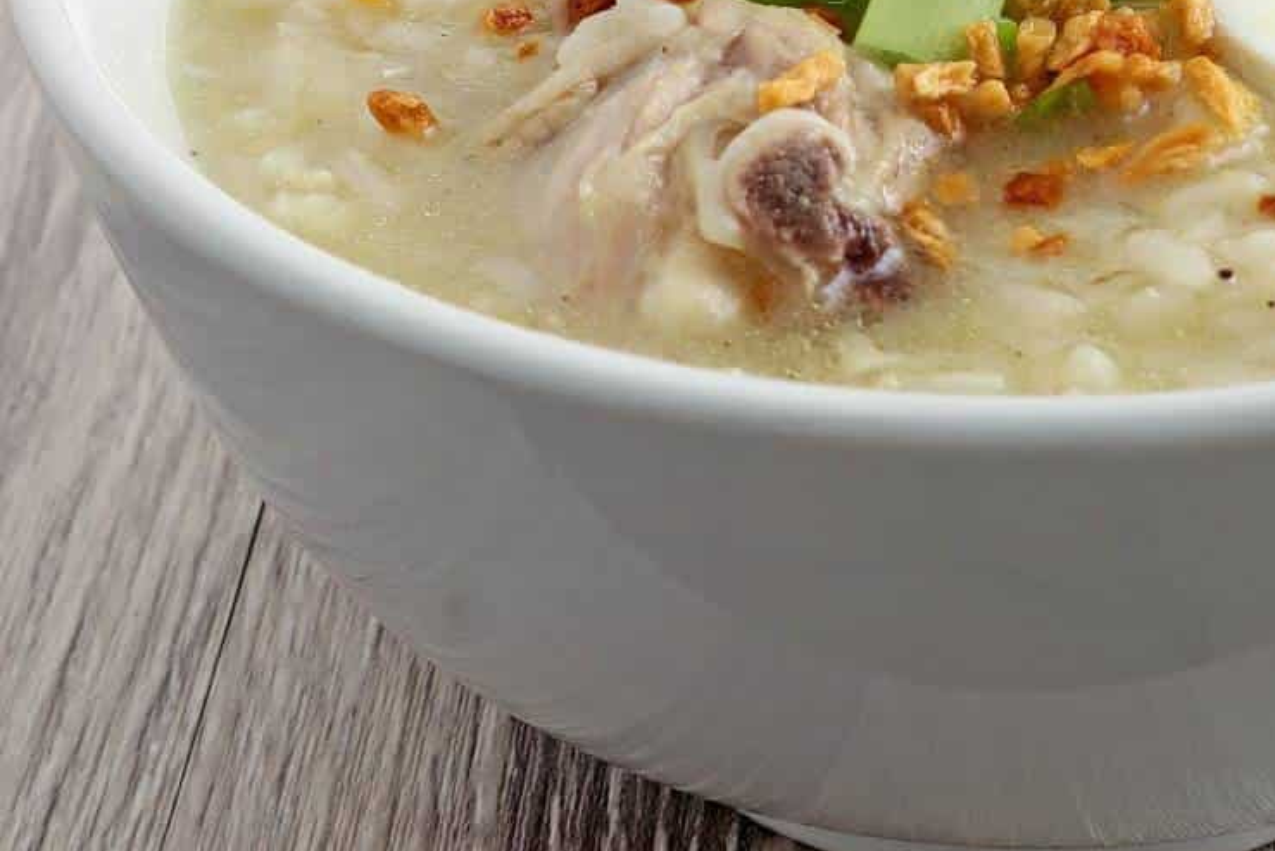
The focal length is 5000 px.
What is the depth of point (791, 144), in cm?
44.4
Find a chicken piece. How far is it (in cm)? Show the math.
Position in the image: (716, 156)
Edge pixels: (490, 128), (915, 183)
Size in the image = sqrt((915 - 490)**2 + (183 - 128)**2) = 429 px
Actual size ~ 3.8 cm
Depth = focal length * actual size / size in the image = 5000 * 3.8 / 429 = 44.3 cm
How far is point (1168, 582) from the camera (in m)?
0.40
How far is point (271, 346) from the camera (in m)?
0.41
